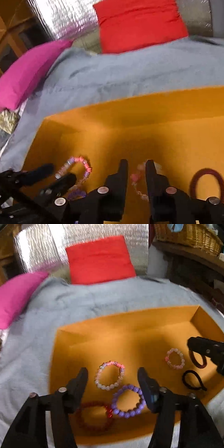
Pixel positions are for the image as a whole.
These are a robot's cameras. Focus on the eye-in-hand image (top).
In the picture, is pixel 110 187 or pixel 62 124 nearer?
pixel 110 187

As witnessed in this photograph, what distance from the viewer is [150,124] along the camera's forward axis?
0.215 m

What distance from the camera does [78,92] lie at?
415 mm

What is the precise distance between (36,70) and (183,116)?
1.624 ft

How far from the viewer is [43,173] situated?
17.0cm

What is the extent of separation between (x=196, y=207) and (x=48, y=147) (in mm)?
278

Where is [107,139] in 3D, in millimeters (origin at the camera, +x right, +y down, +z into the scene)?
(-8, 47, 236)

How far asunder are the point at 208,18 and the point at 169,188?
2.830ft

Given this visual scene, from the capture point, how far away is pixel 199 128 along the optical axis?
0.172 metres

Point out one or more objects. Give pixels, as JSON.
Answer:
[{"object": "pink bracelet", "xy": [138, 182]}, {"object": "maroon ring", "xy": [207, 185]}]

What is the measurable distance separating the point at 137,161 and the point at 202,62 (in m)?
0.287

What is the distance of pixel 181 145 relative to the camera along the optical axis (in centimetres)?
16.9

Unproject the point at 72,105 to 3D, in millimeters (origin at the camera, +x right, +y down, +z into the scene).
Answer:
(-110, -20, 382)

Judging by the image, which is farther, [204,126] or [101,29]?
[101,29]

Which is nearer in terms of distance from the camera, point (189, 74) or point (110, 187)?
point (110, 187)

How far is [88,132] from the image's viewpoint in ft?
0.879

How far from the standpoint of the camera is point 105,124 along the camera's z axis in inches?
9.39

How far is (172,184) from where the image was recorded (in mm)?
138
